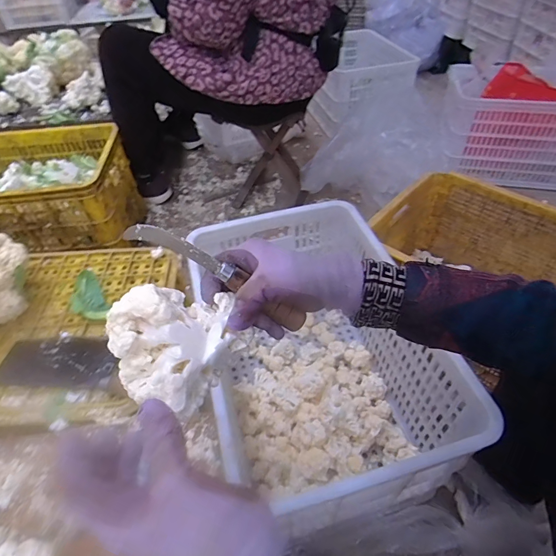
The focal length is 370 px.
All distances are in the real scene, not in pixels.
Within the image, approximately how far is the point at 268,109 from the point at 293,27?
19.9cm

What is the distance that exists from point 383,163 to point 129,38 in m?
0.838

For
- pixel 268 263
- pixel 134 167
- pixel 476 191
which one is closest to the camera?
pixel 268 263

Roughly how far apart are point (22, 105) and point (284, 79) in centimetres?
96.9

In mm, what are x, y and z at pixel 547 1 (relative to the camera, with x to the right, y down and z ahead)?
(1357, -1392, 1881)

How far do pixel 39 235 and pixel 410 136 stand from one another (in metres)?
1.170

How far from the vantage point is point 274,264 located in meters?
0.329

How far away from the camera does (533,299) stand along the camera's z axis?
1.048ft

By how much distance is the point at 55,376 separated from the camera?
544mm

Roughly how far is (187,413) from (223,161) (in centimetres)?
144.5

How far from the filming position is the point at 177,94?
1037 mm

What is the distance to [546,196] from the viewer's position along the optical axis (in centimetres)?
145.8

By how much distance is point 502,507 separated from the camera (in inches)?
21.99

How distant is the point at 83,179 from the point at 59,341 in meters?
0.726

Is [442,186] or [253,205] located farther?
[253,205]

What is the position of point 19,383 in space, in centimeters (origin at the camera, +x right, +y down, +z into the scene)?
(-37.9, 15.5, 54.7)

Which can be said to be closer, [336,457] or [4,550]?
[4,550]

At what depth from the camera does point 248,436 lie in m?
0.734

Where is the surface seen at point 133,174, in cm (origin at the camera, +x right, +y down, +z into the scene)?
(-49.6, -35.5, 128.6)

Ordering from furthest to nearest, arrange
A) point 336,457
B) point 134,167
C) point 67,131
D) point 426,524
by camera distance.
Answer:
point 134,167, point 67,131, point 336,457, point 426,524

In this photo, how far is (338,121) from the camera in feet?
5.617

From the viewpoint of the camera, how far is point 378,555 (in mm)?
611
